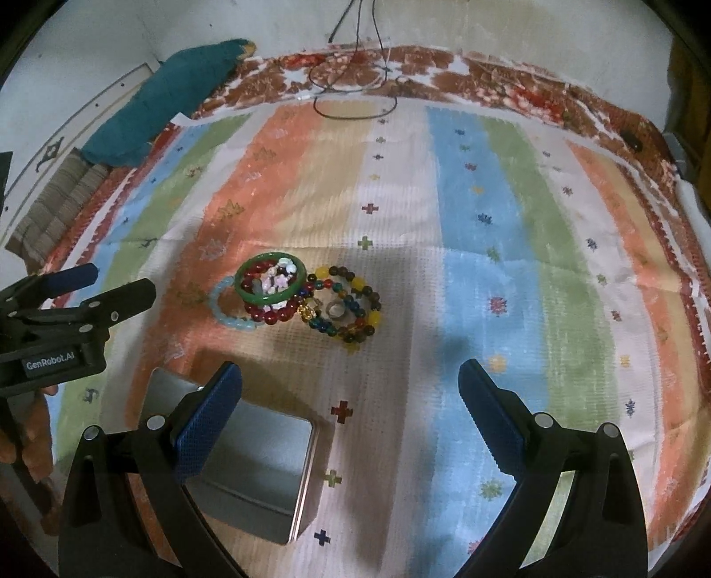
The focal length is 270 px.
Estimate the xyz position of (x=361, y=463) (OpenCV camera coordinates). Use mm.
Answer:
(6, 136, 185)

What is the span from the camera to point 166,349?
0.234m

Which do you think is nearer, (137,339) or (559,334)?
(559,334)

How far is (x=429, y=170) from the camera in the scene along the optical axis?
347 mm

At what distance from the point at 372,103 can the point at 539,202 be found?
378mm

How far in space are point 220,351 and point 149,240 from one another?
0.242m

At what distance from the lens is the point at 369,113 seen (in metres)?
0.444

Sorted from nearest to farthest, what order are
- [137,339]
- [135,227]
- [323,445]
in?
1. [323,445]
2. [137,339]
3. [135,227]

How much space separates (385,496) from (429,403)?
0.085m

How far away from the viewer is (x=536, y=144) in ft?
1.302

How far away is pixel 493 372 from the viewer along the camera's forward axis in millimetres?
213

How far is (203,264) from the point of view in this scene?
29.2 cm

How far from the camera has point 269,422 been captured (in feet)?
0.510

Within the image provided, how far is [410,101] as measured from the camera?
1.558 ft

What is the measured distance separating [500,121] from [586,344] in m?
0.477

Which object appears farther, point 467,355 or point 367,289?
point 367,289

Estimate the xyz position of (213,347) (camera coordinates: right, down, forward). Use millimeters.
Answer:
(-140, 55, 241)

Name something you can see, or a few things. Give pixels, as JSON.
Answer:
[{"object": "multicoloured bead bracelet", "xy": [352, 307]}, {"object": "green bangle", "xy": [271, 279]}, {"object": "pale blue bead bracelet", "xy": [225, 311]}, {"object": "dark red bead bracelet", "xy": [273, 314]}, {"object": "open silver tin box", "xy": [261, 463]}]
